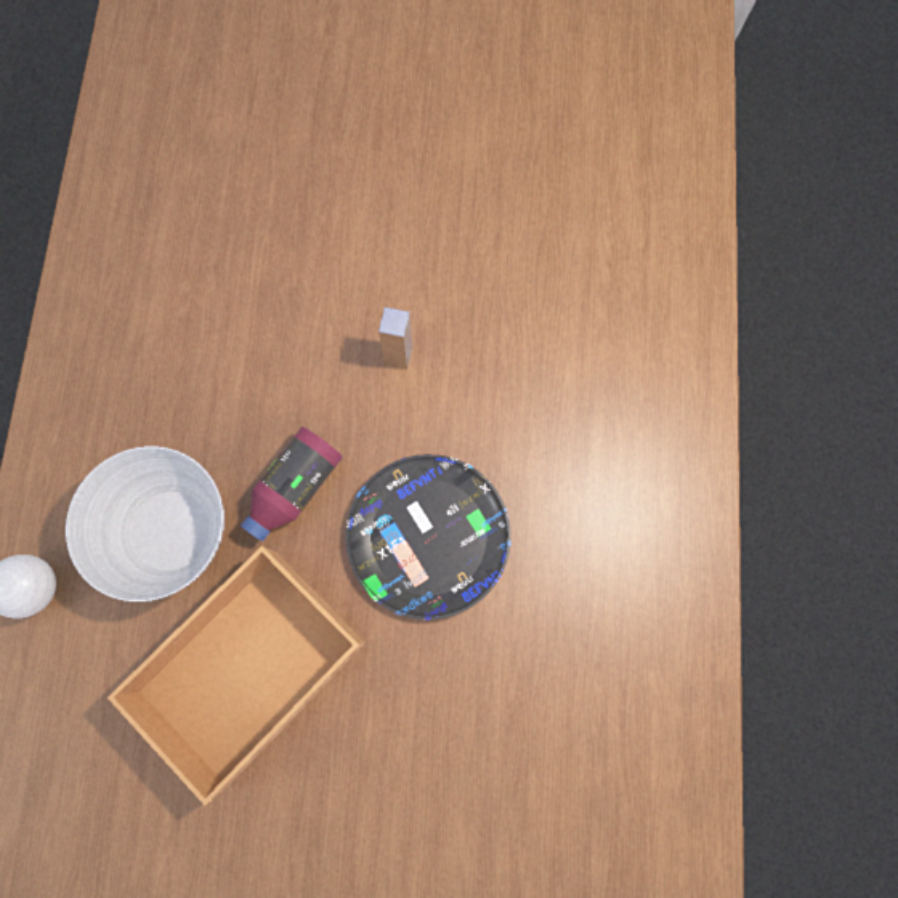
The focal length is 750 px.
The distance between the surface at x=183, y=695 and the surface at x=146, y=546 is 168 millimetres.
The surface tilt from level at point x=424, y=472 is 23 deg.
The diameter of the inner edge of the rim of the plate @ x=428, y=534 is 178 millimetres.
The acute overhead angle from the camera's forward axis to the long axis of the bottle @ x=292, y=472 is 31 deg.
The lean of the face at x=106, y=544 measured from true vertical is 29 deg.
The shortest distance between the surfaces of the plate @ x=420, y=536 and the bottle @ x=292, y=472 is 37 millimetres.
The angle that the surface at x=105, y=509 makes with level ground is 63 deg.
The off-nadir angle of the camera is 13 deg.
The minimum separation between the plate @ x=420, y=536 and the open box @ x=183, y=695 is 39 millimetres.
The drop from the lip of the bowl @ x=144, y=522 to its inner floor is 76 millimetres.
